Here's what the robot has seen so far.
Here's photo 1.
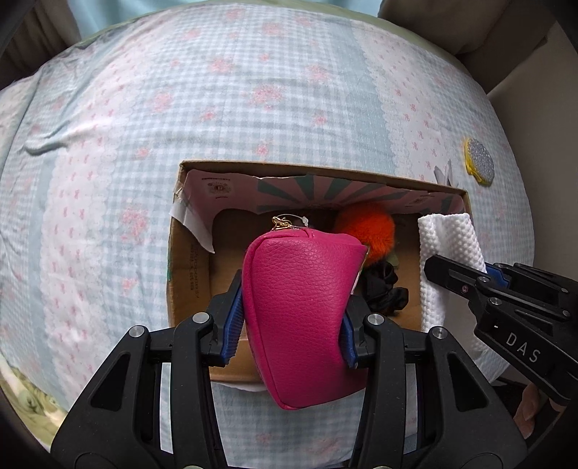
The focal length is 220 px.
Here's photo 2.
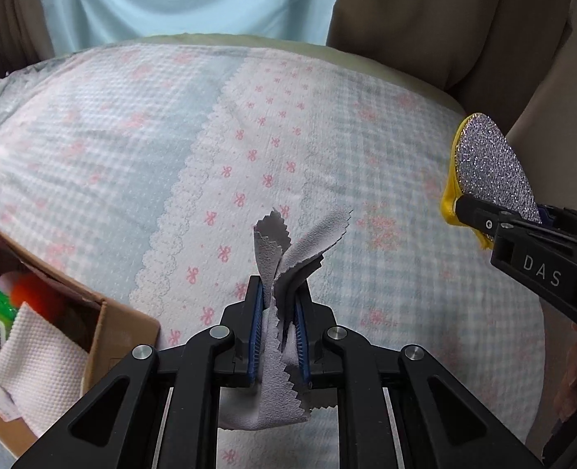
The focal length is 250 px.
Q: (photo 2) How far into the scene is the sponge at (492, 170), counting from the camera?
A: around 12.3cm
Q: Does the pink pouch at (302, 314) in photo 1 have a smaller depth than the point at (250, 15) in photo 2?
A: yes
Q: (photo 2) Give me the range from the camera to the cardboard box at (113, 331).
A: around 11.7cm
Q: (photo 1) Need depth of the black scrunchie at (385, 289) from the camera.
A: around 23.2cm
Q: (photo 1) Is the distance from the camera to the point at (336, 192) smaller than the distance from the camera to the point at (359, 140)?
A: yes
